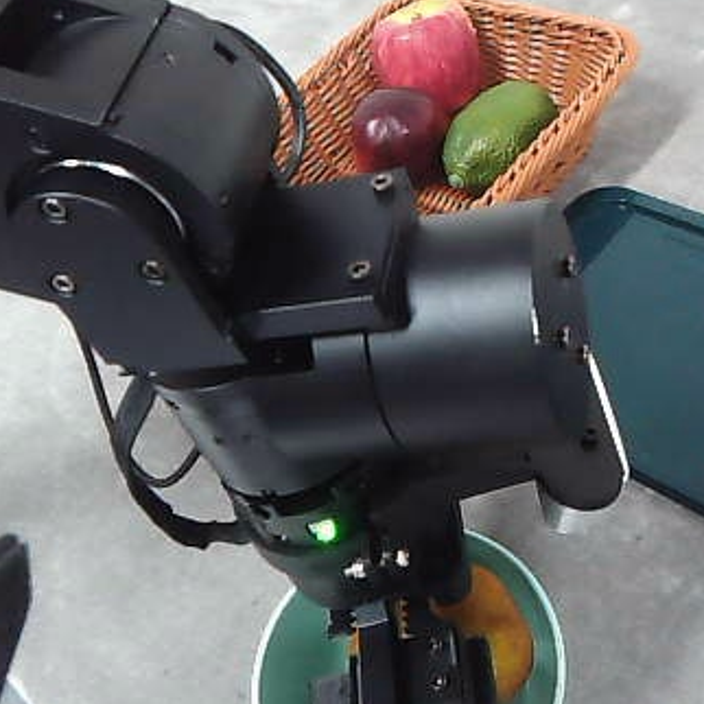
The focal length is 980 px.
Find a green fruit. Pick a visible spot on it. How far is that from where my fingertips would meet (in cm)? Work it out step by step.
Where the fingertips would meet: pixel (399, 564), depth ≈ 12.3 cm
Green fruit: pixel (508, 116), depth ≈ 56.2 cm
Forward = object depth - fingertip depth = 56.2 - 12.3 = 43.9 cm
Right of the fingertips ≈ 6.6 cm
Down from the fingertips ≈ -15.0 cm
Total distance = √(forward² + right² + down²) = √(43.9² + 6.6² + (-15.0)²) = 46.9 cm
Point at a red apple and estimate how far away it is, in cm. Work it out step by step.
Location: (425, 47)
Edges: (375, 66), (478, 48)
Span in pixels = √((478 - 375)² + (66 - 48)²) = 105 px
True span ≈ 6.6 cm
Distance = focal length × true span / span in pixels = 980 × 6.6 / 105 = 61.6 cm
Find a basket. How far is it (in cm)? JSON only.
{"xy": [580, 57], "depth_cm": 60.4}
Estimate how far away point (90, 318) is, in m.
0.226
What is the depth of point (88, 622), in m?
0.478
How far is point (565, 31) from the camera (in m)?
0.606
